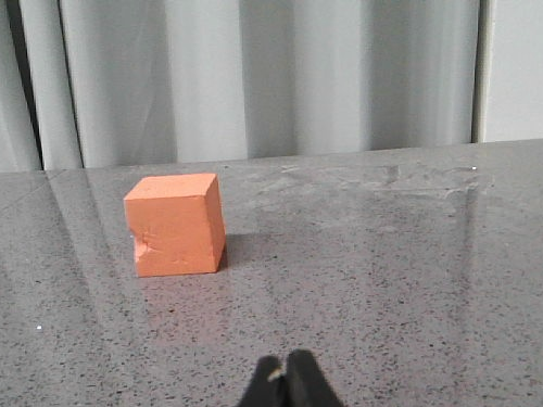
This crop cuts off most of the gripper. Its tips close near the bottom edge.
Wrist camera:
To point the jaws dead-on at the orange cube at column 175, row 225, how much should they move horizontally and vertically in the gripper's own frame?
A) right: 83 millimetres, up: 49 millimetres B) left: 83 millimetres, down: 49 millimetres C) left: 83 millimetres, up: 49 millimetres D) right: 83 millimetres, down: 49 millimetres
B
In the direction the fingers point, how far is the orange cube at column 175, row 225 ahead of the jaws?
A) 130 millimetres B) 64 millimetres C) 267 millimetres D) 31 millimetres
C
